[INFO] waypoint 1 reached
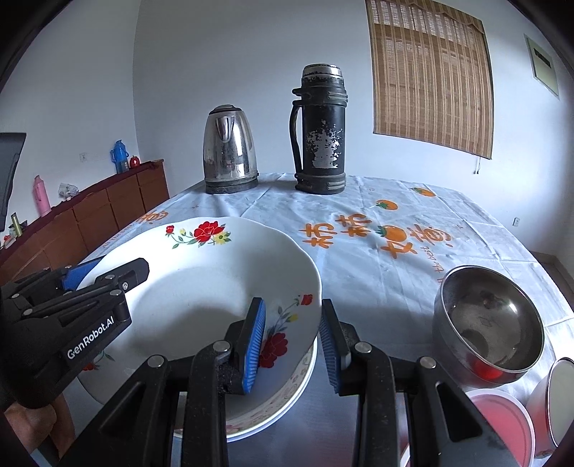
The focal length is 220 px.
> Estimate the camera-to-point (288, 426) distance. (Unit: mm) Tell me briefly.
The camera is 118 millimeters from point (288, 426).
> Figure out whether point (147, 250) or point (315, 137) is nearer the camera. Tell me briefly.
It looks like point (147, 250) is nearer.
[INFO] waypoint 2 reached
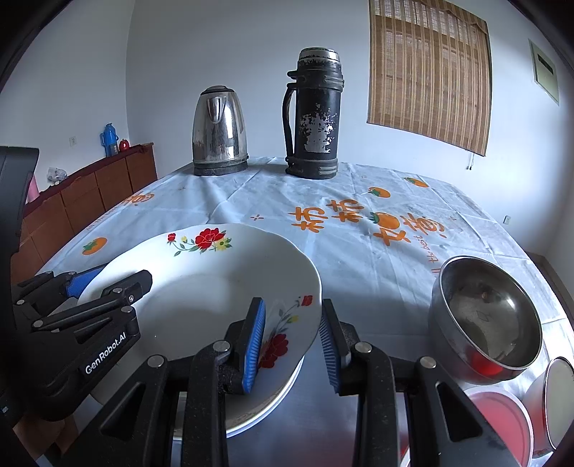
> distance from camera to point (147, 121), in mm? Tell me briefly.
Its depth is about 1741 millimeters.
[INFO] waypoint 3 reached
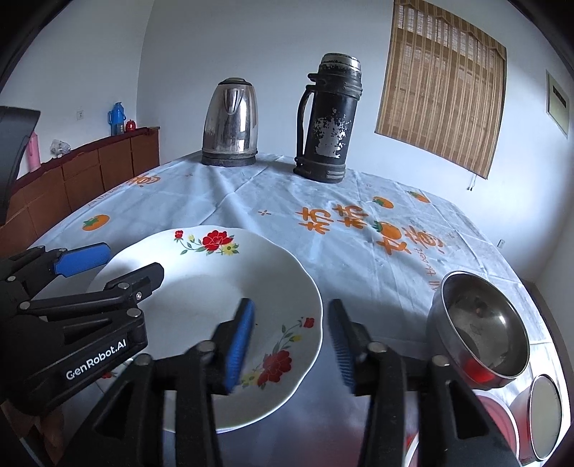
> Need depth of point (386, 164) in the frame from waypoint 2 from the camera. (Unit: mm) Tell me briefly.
About 1595 millimeters.
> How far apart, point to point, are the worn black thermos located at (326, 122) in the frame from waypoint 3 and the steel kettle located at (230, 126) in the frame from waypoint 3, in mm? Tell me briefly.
About 246 millimeters apart.
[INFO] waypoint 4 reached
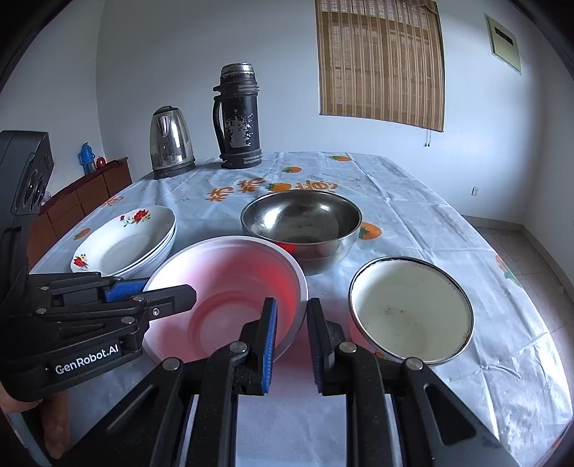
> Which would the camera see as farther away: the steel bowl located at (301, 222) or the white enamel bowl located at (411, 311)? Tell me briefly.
The steel bowl is the farther one.
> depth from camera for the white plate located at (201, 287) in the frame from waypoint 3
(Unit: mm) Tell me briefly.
About 177 millimeters.
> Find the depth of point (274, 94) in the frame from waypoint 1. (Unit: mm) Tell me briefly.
Point (274, 94) in the frame from waypoint 1 sits about 1485 millimeters away.
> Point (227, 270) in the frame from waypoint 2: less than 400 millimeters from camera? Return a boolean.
true
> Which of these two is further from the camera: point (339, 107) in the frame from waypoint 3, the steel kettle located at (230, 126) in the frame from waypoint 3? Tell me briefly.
The steel kettle located at (230, 126) in the frame from waypoint 3, I'd say.
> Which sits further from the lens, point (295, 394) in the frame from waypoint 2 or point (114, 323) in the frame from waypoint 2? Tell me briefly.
Point (295, 394) in the frame from waypoint 2 is deeper.
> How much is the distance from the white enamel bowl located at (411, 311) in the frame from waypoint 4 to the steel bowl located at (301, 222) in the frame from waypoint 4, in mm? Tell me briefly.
159 millimeters
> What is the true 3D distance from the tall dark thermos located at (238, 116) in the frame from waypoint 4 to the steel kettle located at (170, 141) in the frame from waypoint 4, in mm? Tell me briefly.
Best guess: 251 millimeters.
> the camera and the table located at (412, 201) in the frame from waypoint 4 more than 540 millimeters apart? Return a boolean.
false
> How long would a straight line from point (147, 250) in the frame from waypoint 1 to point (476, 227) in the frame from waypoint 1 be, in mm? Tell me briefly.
Around 606 millimeters.
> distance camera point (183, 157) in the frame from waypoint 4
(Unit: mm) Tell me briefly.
641 millimeters or so.
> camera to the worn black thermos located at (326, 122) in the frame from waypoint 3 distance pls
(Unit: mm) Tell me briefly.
439 millimeters or so.
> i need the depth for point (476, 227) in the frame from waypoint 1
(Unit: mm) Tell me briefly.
It's roughly 377 millimeters from the lens.
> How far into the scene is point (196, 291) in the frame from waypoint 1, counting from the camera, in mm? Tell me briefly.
Approximately 151 millimeters.
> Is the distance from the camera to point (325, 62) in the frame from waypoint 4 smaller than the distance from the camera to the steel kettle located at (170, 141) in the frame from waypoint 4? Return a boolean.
false
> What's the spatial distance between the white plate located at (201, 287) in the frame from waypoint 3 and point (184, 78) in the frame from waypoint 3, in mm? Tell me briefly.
Somewhere around 2325 millimeters.
